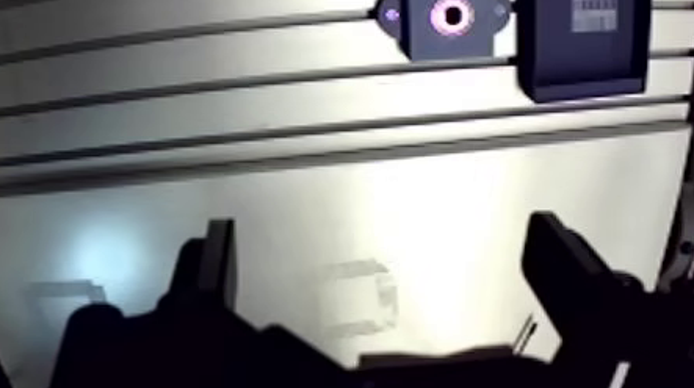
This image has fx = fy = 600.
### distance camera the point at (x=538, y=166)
Roughly 0.571 m

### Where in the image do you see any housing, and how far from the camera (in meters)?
(x=445, y=14), 0.476 m

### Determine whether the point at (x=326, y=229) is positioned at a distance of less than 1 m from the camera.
Yes

